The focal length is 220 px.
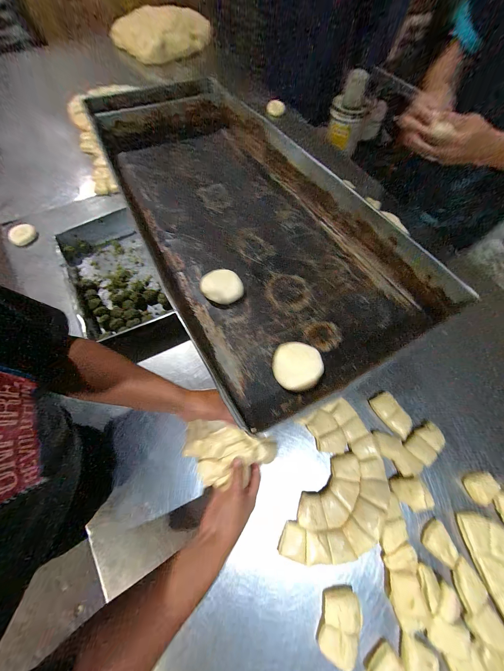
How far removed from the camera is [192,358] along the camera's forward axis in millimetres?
536

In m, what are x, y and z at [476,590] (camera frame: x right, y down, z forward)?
(0.407, 0.464, 0.395)

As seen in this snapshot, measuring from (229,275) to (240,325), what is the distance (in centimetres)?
8.9

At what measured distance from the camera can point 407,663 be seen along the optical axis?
1.162 feet

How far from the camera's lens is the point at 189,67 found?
1.096 metres

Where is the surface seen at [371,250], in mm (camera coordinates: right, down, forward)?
(220, -157, 401)

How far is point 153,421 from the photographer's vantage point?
498 millimetres

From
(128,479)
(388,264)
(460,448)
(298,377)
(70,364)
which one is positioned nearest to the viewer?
(298,377)

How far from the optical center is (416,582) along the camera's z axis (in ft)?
1.250

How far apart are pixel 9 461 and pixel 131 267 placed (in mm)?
540

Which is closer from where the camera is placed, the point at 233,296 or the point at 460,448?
the point at 233,296

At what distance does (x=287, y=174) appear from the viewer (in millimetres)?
512

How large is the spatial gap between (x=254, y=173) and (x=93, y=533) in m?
0.867

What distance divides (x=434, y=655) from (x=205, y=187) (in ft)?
3.255

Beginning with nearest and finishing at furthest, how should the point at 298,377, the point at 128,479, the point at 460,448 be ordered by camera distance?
the point at 298,377, the point at 128,479, the point at 460,448

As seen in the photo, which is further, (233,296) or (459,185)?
(459,185)

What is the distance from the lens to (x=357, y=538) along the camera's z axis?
401 millimetres

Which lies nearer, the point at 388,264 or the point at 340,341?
the point at 340,341

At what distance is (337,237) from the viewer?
0.439m

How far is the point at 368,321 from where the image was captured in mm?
356

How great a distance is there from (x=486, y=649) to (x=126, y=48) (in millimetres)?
2546

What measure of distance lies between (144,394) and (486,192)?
950 mm

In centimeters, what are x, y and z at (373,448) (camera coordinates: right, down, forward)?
(26.0, 24.2, 46.4)
